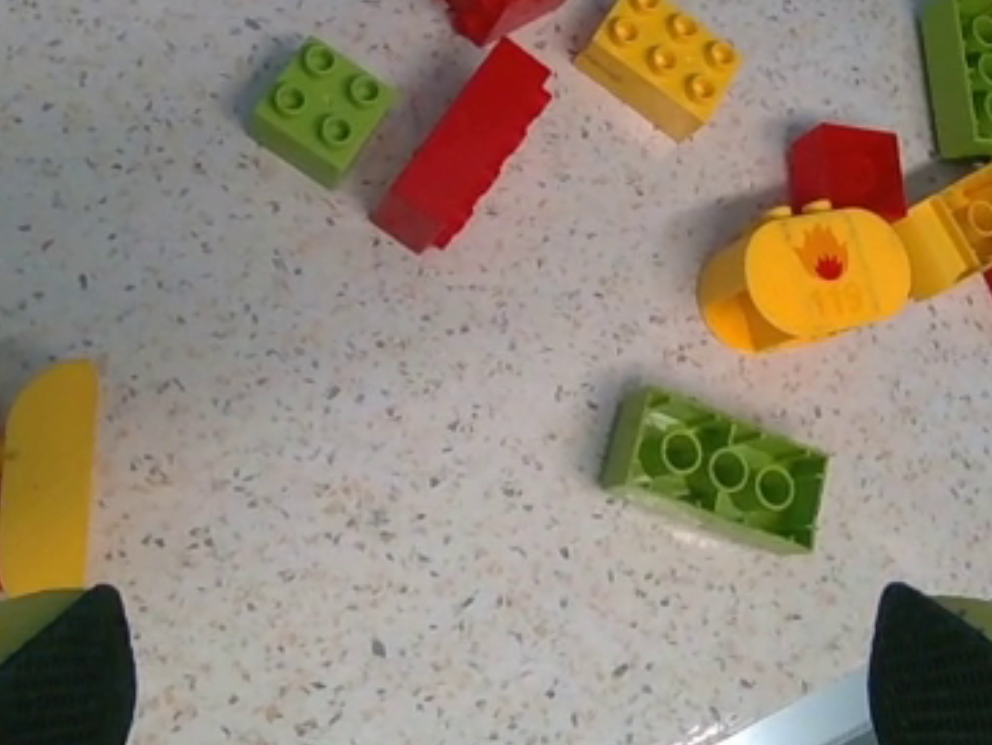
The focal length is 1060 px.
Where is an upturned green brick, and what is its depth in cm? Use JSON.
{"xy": [713, 469], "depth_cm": 32.9}
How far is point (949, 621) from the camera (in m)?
0.08
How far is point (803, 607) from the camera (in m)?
0.34
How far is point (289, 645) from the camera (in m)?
0.29
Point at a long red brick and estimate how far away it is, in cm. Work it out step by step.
Pixel: (466, 142)
Edge pixels: (401, 243), (533, 57)
Apparent span = sqrt((533 - 401)**2 + (243 - 57)**2) = 228 px
Real span ~ 7.0 cm
Distance from the camera = focal length * real span / apparent span = 1060 * 7.0 / 228 = 32.5 cm
